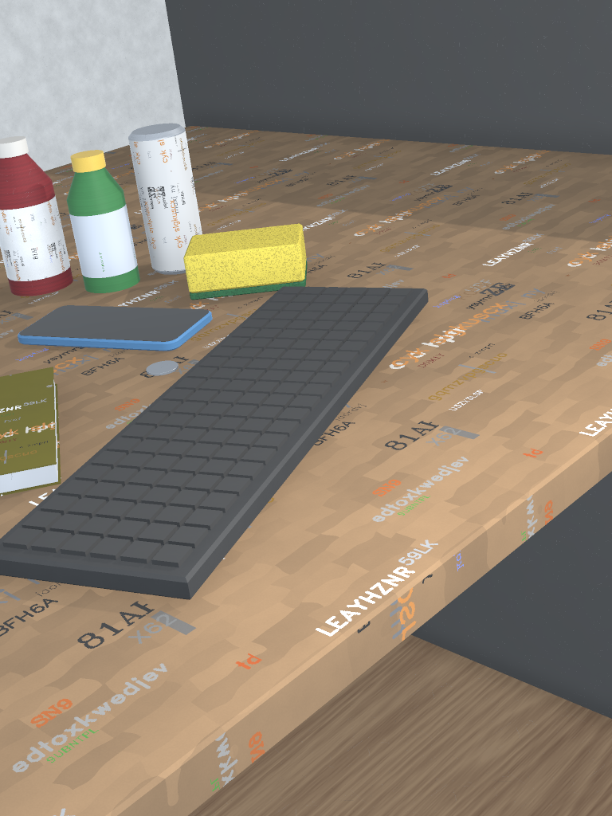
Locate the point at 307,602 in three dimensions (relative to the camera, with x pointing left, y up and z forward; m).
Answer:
(-0.001, -0.098, 0.594)

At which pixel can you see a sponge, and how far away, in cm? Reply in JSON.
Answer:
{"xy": [245, 261], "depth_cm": 103.0}

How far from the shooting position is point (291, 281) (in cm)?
103.8

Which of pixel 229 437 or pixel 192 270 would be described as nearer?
pixel 229 437

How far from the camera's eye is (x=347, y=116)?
1579 mm

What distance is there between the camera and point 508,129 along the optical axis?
4.633 ft

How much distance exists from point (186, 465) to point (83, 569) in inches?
4.34

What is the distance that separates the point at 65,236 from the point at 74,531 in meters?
0.705

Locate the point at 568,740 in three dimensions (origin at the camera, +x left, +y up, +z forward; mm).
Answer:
(-367, -465, 1645)

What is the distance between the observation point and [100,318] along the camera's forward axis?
39.67 inches

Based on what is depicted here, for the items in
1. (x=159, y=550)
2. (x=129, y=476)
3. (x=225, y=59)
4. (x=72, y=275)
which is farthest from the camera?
(x=225, y=59)

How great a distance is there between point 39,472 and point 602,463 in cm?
35.1

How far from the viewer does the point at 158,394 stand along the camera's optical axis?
2.826ft

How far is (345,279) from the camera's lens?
104.8 cm

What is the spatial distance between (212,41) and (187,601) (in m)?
1.260

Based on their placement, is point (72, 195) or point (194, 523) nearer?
point (194, 523)

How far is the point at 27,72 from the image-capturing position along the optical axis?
12.007 feet

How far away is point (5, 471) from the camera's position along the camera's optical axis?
741 mm

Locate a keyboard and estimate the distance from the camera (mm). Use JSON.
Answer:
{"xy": [211, 446], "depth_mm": 733}
